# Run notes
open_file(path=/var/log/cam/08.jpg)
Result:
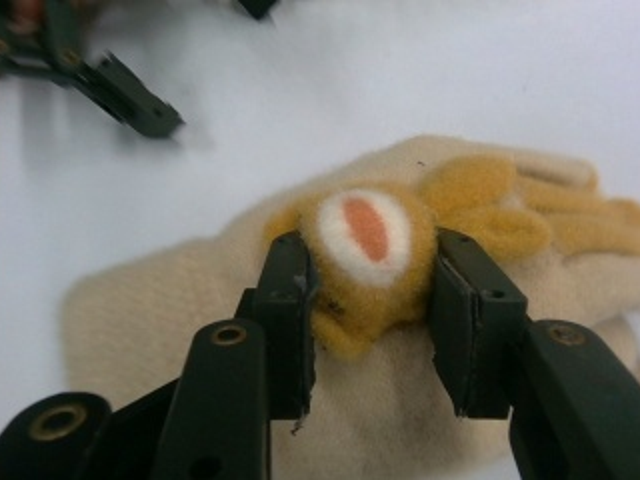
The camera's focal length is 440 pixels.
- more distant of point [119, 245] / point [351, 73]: point [351, 73]
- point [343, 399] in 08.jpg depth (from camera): 120 millimeters
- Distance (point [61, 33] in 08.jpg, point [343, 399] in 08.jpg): 171 millimeters
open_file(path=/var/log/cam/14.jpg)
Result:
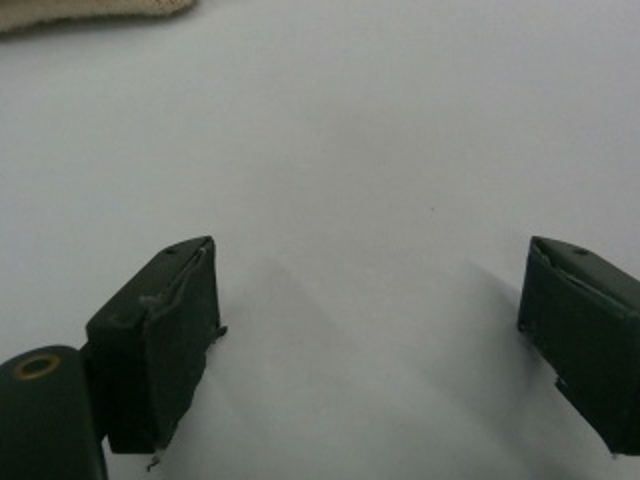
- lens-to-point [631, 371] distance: 63 millimeters
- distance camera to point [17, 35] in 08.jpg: 168 millimeters
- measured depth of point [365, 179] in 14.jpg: 130 millimeters
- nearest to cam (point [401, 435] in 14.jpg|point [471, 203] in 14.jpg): point [401, 435] in 14.jpg
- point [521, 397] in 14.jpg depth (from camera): 101 millimeters
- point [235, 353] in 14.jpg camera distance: 106 millimeters
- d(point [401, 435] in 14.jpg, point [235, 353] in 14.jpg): 43 millimeters
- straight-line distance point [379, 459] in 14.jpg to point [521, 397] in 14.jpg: 37 millimeters
